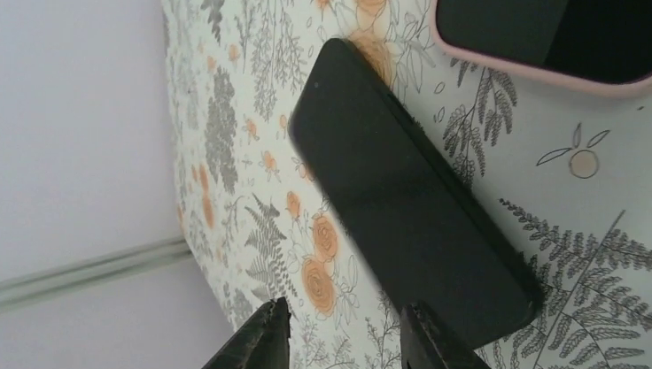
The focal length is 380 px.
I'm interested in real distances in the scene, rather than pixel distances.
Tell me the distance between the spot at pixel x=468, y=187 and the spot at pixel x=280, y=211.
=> 0.170 meters
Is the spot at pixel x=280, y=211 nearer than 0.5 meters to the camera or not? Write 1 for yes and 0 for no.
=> 1
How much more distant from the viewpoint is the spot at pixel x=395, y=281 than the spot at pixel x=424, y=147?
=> 0.025 meters
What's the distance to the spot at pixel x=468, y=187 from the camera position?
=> 0.144 meters
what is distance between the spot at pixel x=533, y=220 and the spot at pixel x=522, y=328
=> 0.042 meters
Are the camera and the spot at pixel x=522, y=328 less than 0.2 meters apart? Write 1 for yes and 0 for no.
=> 1
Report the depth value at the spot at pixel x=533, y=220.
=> 0.125 meters
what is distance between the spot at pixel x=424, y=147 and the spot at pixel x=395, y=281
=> 0.064 meters
